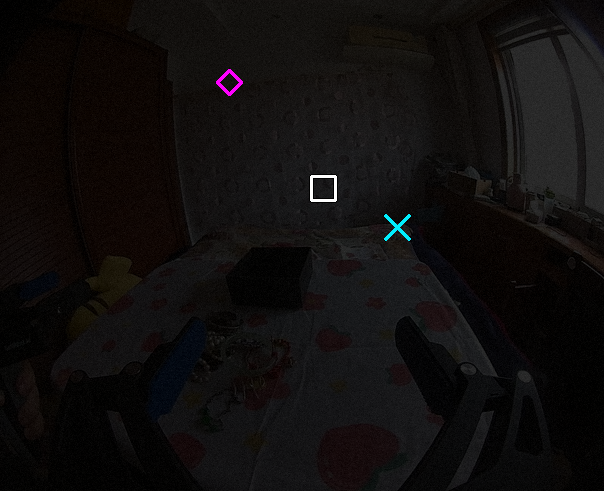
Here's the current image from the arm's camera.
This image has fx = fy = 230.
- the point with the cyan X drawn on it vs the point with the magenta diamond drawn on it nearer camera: point with the cyan X drawn on it
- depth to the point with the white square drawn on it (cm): 214
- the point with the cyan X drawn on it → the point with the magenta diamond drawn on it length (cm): 206
